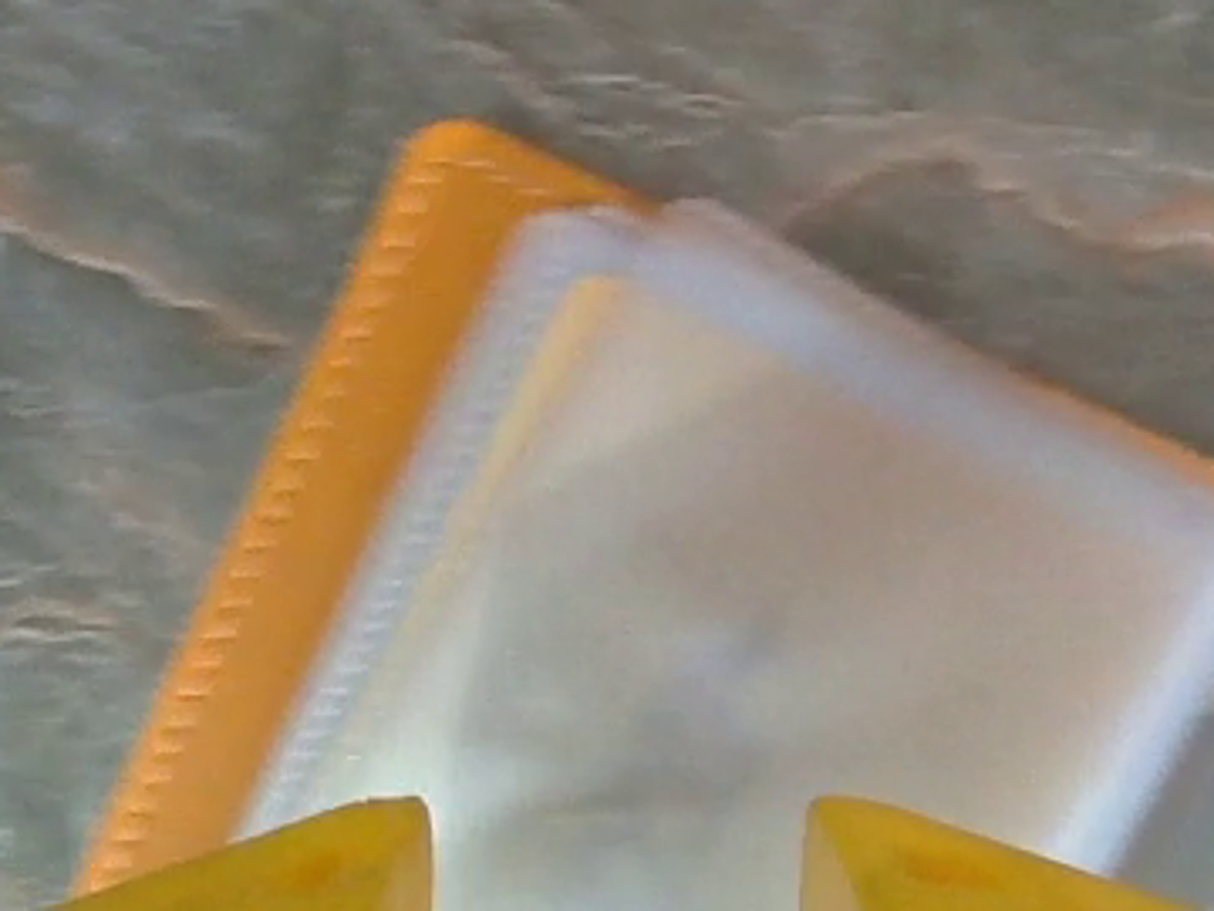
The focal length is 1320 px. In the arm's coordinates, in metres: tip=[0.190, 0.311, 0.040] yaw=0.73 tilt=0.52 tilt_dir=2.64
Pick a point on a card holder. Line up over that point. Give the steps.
Card holder: pixel (875, 548)
Spot straight below the gripper: (661, 790)
Error right in the image ≈ 0.018 m
Error up in the image ≈ 0.020 m
Image right, in the arm's axes = (cos(yaw), sin(yaw)) = (cos(0.73), sin(0.73)) = (0.745, 0.667)
Image up, in the arm's axes = (-sin(yaw), cos(yaw)) = (-0.667, 0.745)
Move = error right × image right + error up × image up = 0.018 × (0.745, 0.667) + 0.020 × (-0.667, 0.745) = (0.000, 0.027) m
Goal = tip + move = (0.190, 0.311) + (0.000, 0.027) = (0.190, 0.338) m
Distance to move = √(0.000² + 0.027²) = 0.027 m
Already lined up (within 0.02 m)? 0.027 ≥ 0.02, so no
